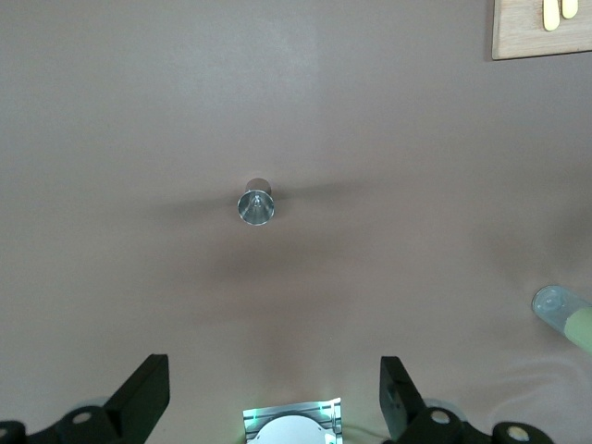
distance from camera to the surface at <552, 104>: 0.58 m
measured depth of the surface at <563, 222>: 0.64 m
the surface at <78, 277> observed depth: 0.59 m
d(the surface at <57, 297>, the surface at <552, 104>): 0.88 m
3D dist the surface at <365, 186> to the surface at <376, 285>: 0.19 m
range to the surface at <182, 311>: 0.63 m
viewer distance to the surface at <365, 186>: 0.59 m
